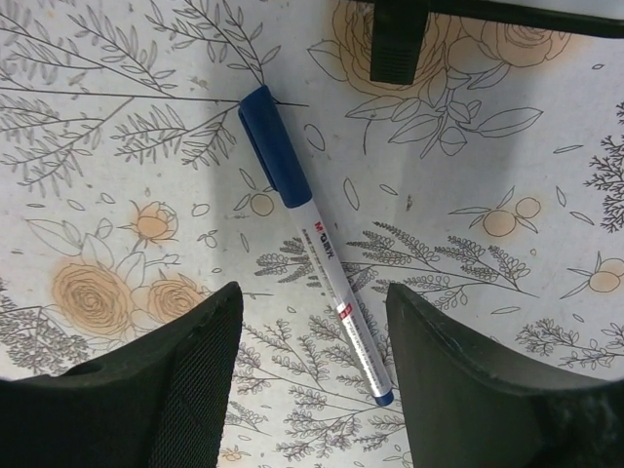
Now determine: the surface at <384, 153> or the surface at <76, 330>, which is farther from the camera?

the surface at <76, 330>

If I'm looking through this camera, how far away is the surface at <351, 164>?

about 0.153 metres

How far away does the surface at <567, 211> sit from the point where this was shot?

about 0.148 metres

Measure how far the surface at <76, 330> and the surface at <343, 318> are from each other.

about 0.132 metres

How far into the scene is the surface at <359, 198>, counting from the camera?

about 0.157 metres

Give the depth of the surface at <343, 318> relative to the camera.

about 0.171 metres

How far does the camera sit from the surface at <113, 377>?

about 0.062 metres

